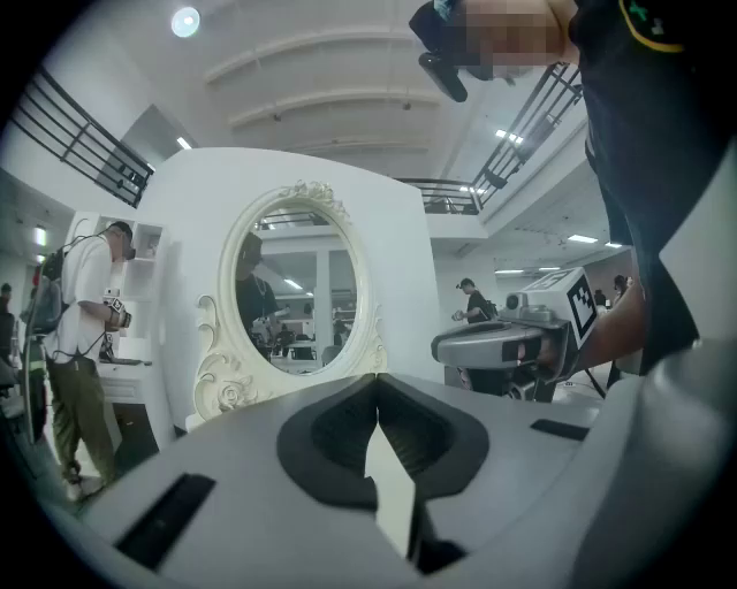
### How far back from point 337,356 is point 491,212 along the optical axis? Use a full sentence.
The depth of point 491,212 minus the depth of point 337,356 comes out to 76.8 inches.

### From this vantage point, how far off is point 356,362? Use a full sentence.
From the lens, point 356,362 is about 23.6 inches away.

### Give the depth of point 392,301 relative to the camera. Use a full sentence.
Point 392,301 lies at roughly 35.3 inches from the camera.

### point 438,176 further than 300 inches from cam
No

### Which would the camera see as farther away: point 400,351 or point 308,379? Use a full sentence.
For point 400,351 versus point 308,379, the deeper object is point 400,351.

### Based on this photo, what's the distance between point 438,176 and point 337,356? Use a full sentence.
In the real scene, point 438,176 and point 337,356 are separated by 200.5 inches, point to point.

